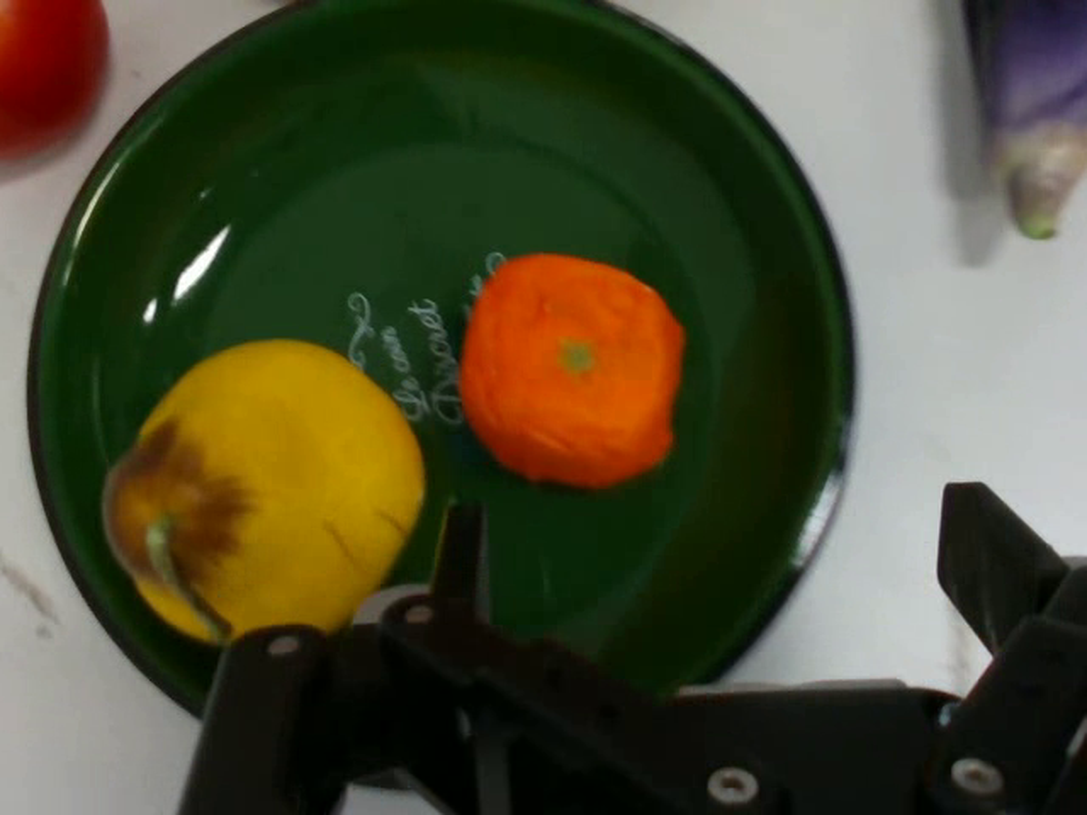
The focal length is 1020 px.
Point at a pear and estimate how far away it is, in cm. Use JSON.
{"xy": [274, 486], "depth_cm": 23.3}
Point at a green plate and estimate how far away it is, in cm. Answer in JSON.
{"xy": [510, 155], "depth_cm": 30.9}
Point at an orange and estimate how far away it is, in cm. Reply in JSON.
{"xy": [573, 367], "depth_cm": 25.0}
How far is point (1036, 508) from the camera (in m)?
0.283
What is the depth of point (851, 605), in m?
0.280
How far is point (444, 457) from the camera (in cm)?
29.2
